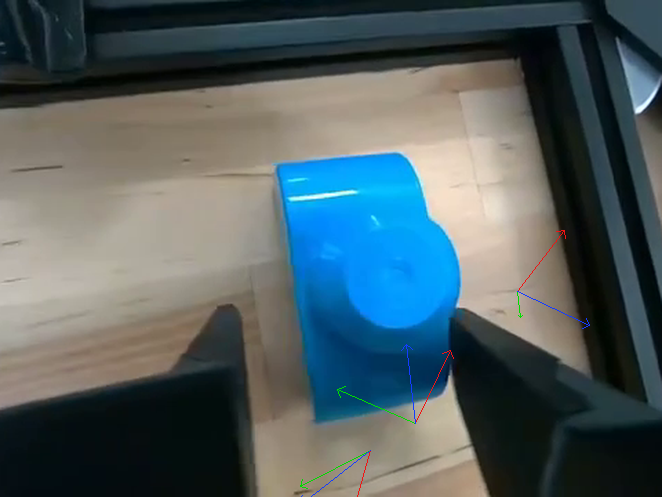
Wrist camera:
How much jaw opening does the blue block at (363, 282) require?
It measures about 1.3 in.

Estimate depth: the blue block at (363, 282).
The blue block at (363, 282) sits about 3.2 in away.

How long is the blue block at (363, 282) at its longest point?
2.3 in or so.

